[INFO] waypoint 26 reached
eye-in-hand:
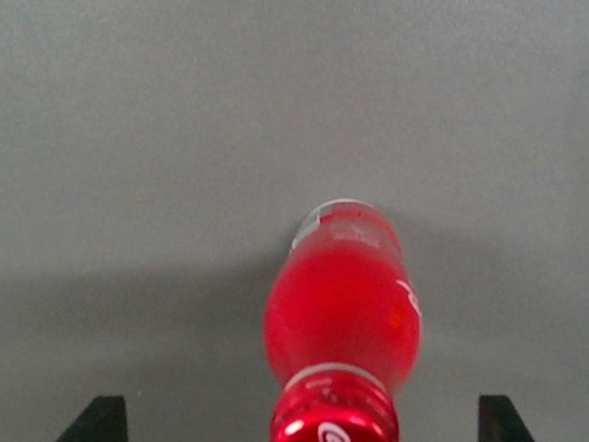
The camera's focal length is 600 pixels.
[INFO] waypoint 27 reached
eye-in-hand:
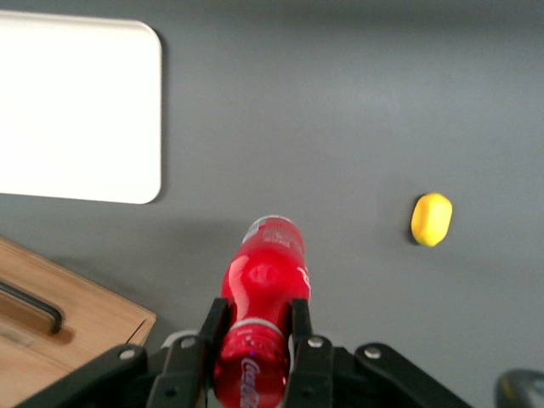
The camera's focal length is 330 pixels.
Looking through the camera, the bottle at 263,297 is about 5.6 inches away.
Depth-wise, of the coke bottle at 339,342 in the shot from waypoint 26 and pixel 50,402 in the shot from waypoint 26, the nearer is the coke bottle at 339,342 in the shot from waypoint 26.
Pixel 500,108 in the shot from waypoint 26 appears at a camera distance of 11.0 inches.
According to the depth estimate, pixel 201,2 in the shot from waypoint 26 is 11.0 inches from the camera.
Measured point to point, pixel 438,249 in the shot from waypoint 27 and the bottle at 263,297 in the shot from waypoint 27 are 19.3 inches apart.
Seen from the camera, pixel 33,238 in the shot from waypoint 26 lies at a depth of 12.1 inches.
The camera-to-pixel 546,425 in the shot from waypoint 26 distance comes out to 12.2 inches.
